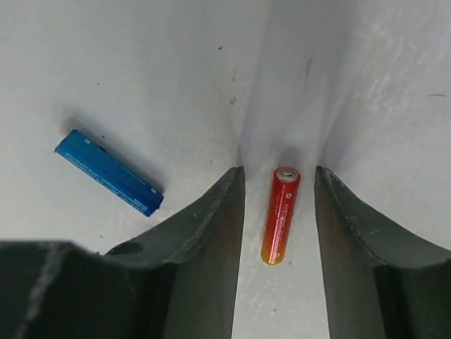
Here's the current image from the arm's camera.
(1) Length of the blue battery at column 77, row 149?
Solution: Around 43 mm.
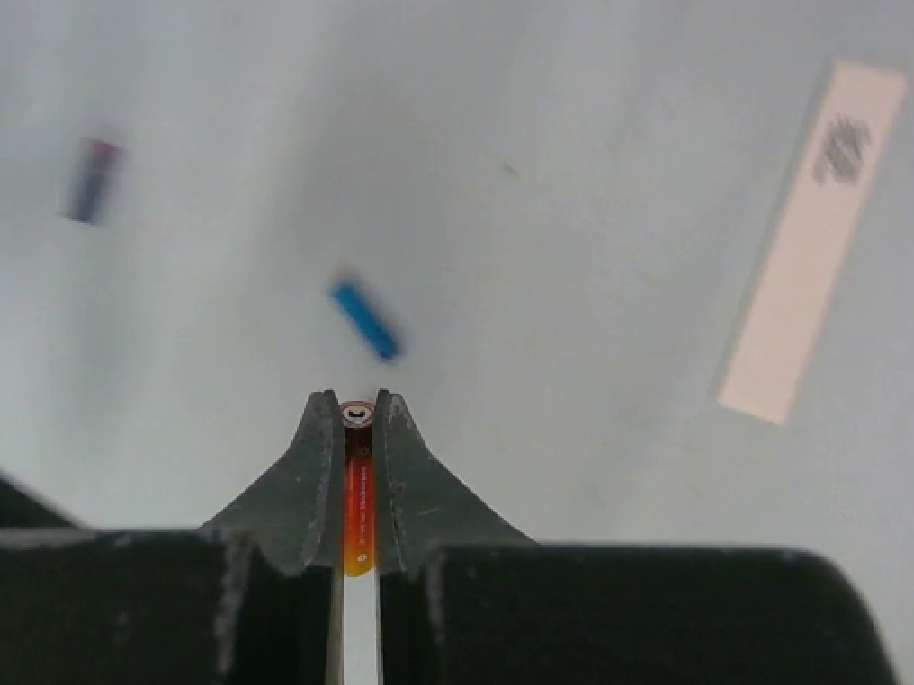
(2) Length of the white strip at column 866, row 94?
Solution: Around 151 mm.
